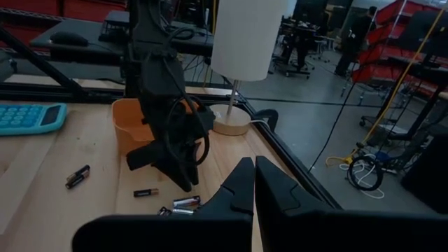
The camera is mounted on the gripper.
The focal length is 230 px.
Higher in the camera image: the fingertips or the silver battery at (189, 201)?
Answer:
the fingertips
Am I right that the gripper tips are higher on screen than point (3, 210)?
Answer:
yes
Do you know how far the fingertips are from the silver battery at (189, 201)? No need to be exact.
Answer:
33 cm
